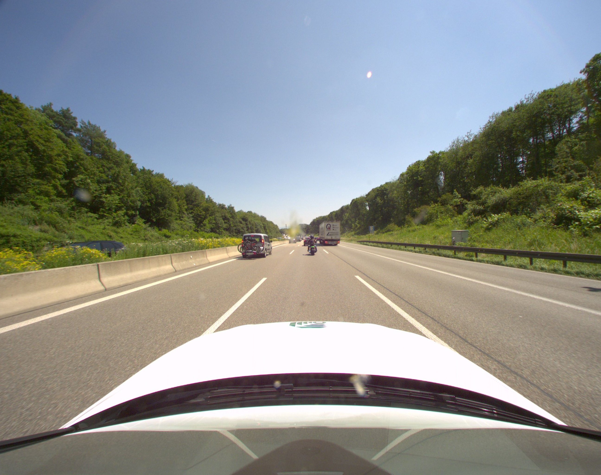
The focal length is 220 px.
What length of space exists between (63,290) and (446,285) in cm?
1022

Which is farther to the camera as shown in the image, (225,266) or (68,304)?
(225,266)

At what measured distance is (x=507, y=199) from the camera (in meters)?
19.2

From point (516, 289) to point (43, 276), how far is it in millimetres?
11839

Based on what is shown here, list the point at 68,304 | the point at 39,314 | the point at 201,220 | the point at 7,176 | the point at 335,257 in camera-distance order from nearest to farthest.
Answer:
the point at 39,314 < the point at 68,304 < the point at 335,257 < the point at 7,176 < the point at 201,220

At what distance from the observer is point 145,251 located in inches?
402

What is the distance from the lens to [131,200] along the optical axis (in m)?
48.2

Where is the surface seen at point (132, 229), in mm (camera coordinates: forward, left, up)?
(40947, 31349, 1099)

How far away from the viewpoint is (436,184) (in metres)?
73.6

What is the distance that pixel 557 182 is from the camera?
52.8 ft

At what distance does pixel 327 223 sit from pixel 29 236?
34596mm

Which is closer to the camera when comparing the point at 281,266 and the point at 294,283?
the point at 294,283

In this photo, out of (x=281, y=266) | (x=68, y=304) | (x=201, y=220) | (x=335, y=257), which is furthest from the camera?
(x=201, y=220)

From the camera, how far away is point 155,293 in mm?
6231

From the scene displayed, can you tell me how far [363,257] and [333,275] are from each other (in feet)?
25.0

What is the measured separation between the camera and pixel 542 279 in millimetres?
7366

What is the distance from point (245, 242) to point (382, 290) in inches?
447

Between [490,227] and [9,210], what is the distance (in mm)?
46691

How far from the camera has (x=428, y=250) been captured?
60.2ft

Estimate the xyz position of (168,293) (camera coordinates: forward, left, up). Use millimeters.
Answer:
(6204, 3765, -1564)

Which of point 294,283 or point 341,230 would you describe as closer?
point 294,283

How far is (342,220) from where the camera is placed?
1415 inches

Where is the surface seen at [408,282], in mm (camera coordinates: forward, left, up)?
(7244, -3345, -1465)
